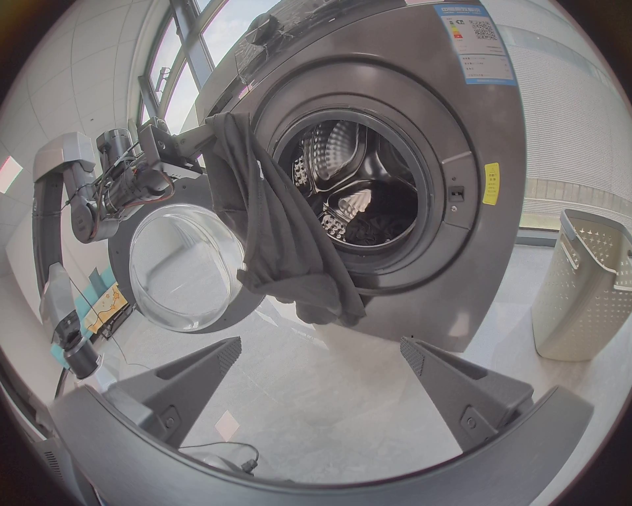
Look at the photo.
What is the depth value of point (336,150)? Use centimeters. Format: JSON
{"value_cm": 52.9}

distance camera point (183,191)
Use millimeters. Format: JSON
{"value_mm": 302}

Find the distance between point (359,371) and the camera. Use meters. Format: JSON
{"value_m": 0.456}

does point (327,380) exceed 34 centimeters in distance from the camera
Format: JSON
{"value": true}

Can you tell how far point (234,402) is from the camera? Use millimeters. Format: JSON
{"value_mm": 463}

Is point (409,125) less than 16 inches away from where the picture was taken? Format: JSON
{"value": true}

